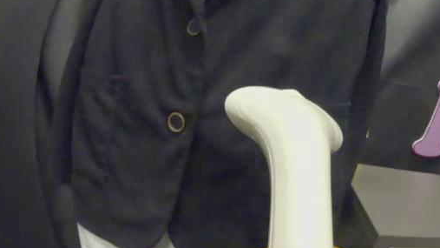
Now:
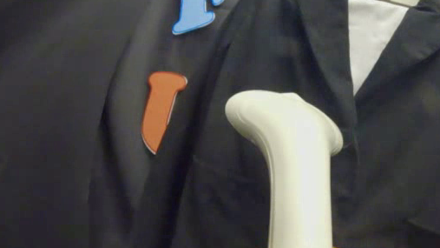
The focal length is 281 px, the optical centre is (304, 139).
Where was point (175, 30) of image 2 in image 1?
out of view
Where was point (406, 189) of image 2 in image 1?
[258, 66]
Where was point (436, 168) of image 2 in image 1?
[289, 46]
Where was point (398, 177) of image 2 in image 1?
[249, 56]
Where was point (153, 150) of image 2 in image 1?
hidden
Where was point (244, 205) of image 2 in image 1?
[120, 98]
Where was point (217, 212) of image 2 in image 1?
[101, 109]
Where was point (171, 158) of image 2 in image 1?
[71, 75]
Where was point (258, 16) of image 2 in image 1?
out of view
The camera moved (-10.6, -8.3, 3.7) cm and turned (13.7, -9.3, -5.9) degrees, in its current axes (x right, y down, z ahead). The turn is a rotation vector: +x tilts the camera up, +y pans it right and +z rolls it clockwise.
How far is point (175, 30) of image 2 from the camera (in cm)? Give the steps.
Match in image 1: out of view, so can't triangulate
Depth by eye ≈ 80.8 cm
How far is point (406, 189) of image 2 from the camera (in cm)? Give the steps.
Match in image 1: (258, 66)
Lens distortion: too large to triangulate
Depth by eye ≈ 28.7 cm
